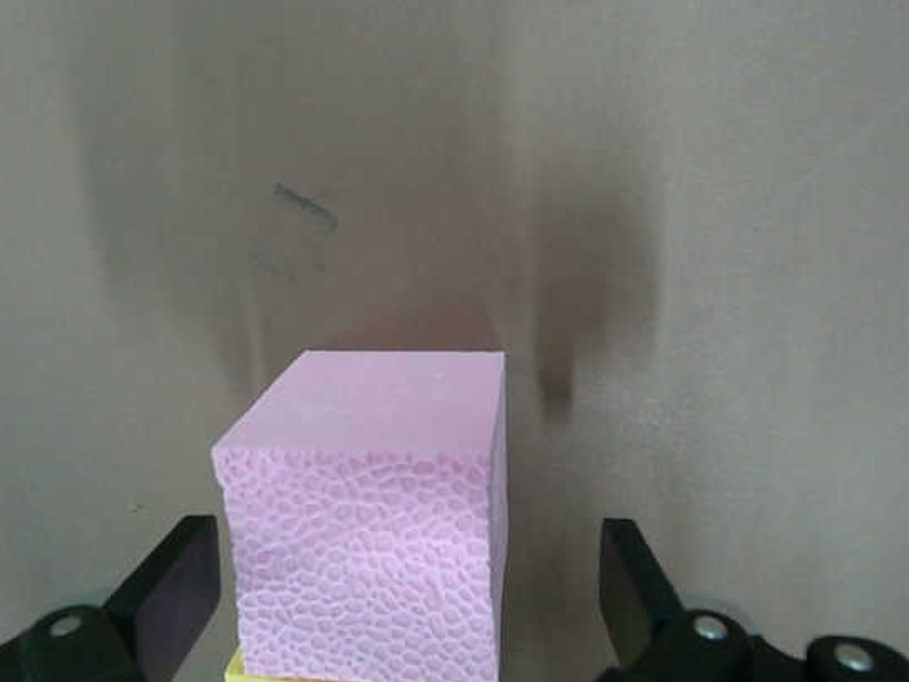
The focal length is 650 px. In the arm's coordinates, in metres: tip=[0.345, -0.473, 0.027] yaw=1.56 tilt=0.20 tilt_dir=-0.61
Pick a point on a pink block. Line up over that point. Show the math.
Pink block: at (362, 475)
Going straight down, the gripper lands at: (409, 556)
Error right in the picture ≈ -0.003 m
Error up in the picture ≈ 0.036 m
Picture right, in the arm's axes = (cos(yaw), sin(yaw)) = (cos(1.56), sin(1.56)) = (0.011, 1.000)
Picture up, in the arm's axes = (-sin(yaw), cos(yaw)) = (-1.000, 0.011)
Move = error right × picture right + error up × picture up = -0.003 × (0.011, 1.000) + 0.036 × (-1.000, 0.011) = (-0.036, -0.003) m
New position = tip + move = (0.345, -0.473) + (-0.036, -0.003) = (0.309, -0.476) m
Length of the move = √((-0.036)² + (-0.003)²) = 0.036 m
Lined up already (within 0.02 m)? 0.036 ≥ 0.02, so no
